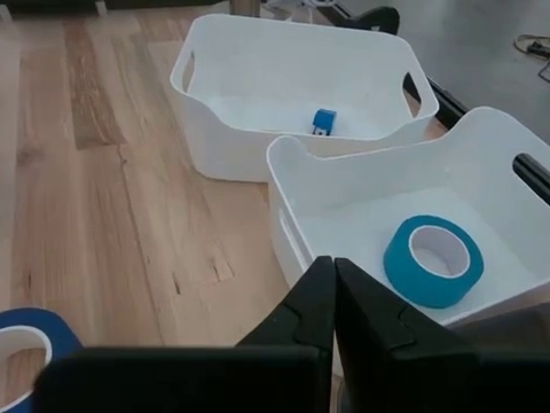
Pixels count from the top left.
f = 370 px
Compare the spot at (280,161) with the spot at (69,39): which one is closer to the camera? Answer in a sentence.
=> Between the spot at (280,161) and the spot at (69,39), the one that comes first in depth is the spot at (280,161).
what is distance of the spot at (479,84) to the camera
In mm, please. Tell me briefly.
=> The spot at (479,84) is at a depth of 2432 mm.
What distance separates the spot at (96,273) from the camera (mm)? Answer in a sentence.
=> From the look of it, the spot at (96,273) is 252 mm from the camera.
